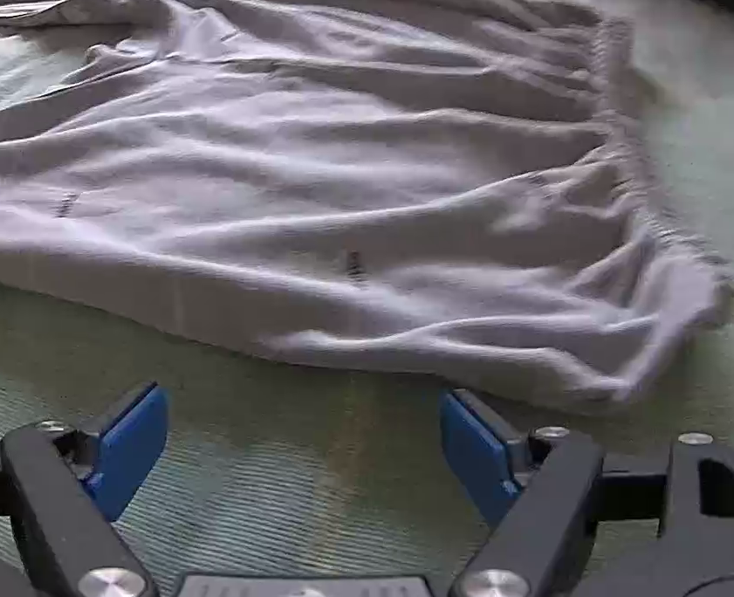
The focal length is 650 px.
Point [96, 112] vs point [447, 408]: is the first one nearer the camera? Yes or no? -> no
Locate the gathered waistband with one point. -> [620, 102]
What's the straight distance from point [610, 410] over to point [74, 373]? A rough figure will do. -> 6 inches
